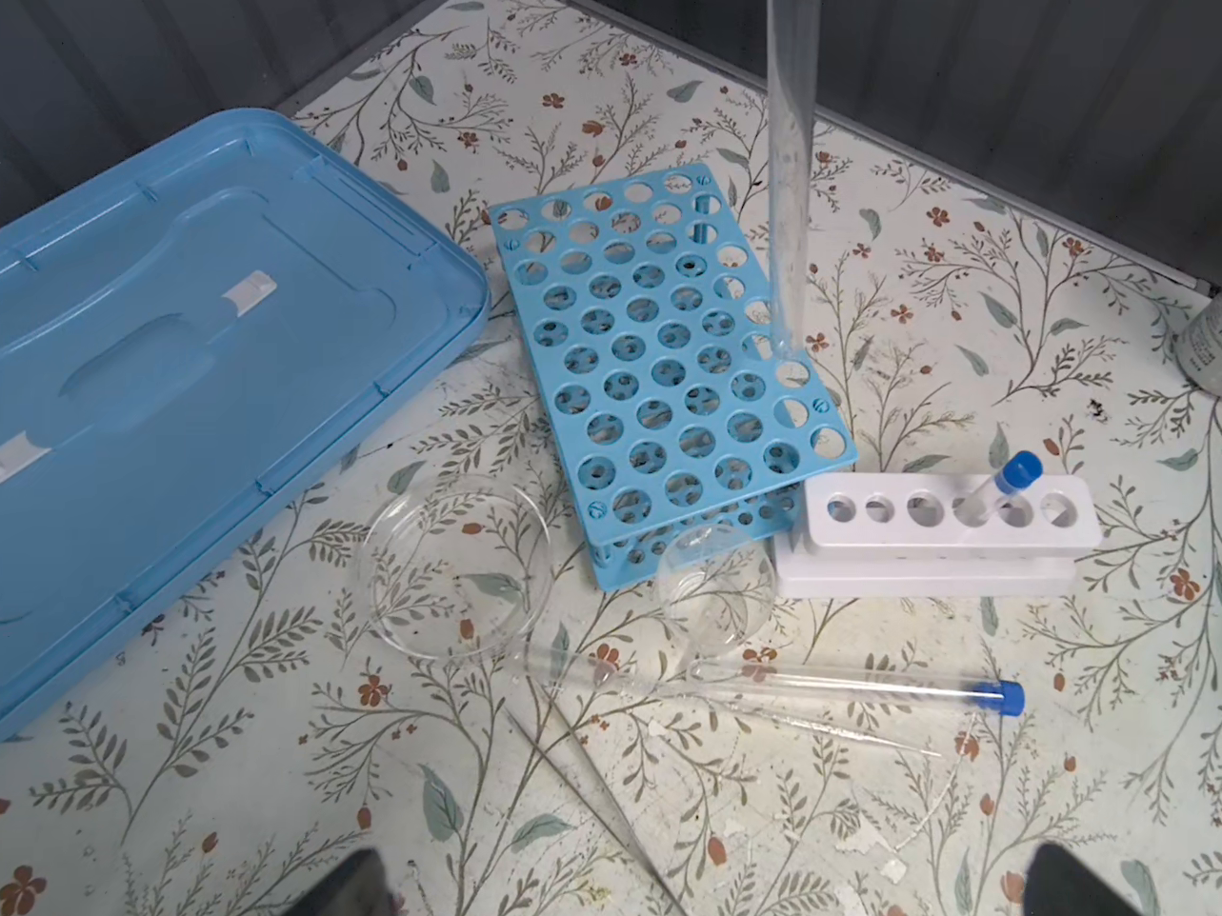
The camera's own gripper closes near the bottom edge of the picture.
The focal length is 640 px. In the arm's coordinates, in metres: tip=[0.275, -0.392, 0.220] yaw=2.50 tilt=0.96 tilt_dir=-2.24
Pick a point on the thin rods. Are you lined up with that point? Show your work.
Thin rods: at (611, 806)
Going straight down, the gripper lands at: (677, 888)
Gap right in the image ≈ -0.029 m
Gap up in the image ≈ 0.031 m
Image right, in the arm's axes = (cos(yaw), sin(yaw)) = (cos(2.50), sin(2.50)) = (-0.801, 0.598)
Image up, in the arm's axes = (-sin(yaw), cos(yaw)) = (-0.598, -0.801)
Move = gap right · image right + gap up · image up = -0.029 · (-0.801, 0.598) + 0.031 · (-0.598, -0.801) = (0.005, -0.042) m
New position = tip + move = (0.275, -0.392) + (0.005, -0.042) = (0.280, -0.434) m
Distance to move = √(0.005² + (-0.042)²) = 0.042 m
Lined up (within 0.02 m)? 0.042 ≥ 0.02, so no
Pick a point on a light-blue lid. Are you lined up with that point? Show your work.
Light-blue lid: at (86, 392)
Going straight down, the gripper lands at: (677, 888)
Gap right in the image ≈ -0.320 m
Gap up in the image ≈ 0.221 m
Image right, in the arm's axes = (cos(yaw), sin(yaw)) = (cos(2.50), sin(2.50)) = (-0.801, 0.598)
Image up, in the arm's axes = (-sin(yaw), cos(yaw)) = (-0.598, -0.801)
Move = gap right · image right + gap up · image up = -0.320 · (-0.801, 0.598) + 0.221 · (-0.598, -0.801) = (0.124, -0.368) m
New position = tip + move = (0.275, -0.392) + (0.124, -0.368) = (0.399, -0.760) m
Distance to move = √(0.124² + (-0.368)²) = 0.388 m
Lined up (within 0.02 m)? 0.388 ≥ 0.02, so no
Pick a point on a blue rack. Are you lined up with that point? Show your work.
Blue rack: at (659, 362)
Going straight down, the gripper lands at: (677, 888)
Gap right in the image ≈ -0.012 m
Gap up in the image ≈ 0.212 m
Image right, in the arm's axes = (cos(yaw), sin(yaw)) = (cos(2.50), sin(2.50)) = (-0.801, 0.598)
Image up, in the arm's axes = (-sin(yaw), cos(yaw)) = (-0.598, -0.801)
Move = gap right · image right + gap up · image up = -0.012 · (-0.801, 0.598) + 0.212 · (-0.598, -0.801) = (-0.117, -0.177) m
New position = tip + move = (0.275, -0.392) + (-0.117, -0.177) = (0.158, -0.569) m
Distance to move = √((-0.117)² + (-0.177)²) = 0.212 m
Lined up (within 0.02 m)? 0.212 ≥ 0.02, so no
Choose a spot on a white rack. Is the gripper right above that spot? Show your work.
White rack: at (929, 571)
Going straight down, the gripper lands at: (677, 888)
Gap right in the image ≈ 0.120 m
Gap up in the image ≈ 0.126 m
Image right, in the arm's axes = (cos(yaw), sin(yaw)) = (cos(2.50), sin(2.50)) = (-0.801, 0.598)
Image up, in the arm's axes = (-sin(yaw), cos(yaw)) = (-0.598, -0.801)
Move = gap right · image right + gap up · image up = 0.120 · (-0.801, 0.598) + 0.126 · (-0.598, -0.801) = (-0.171, -0.029) m
New position = tip + move = (0.275, -0.392) + (-0.171, -0.029) = (0.104, -0.421) m
Distance to move = √((-0.171)² + (-0.029)²) = 0.173 m
Lined up (within 0.02 m)? 0.173 ≥ 0.02, so no
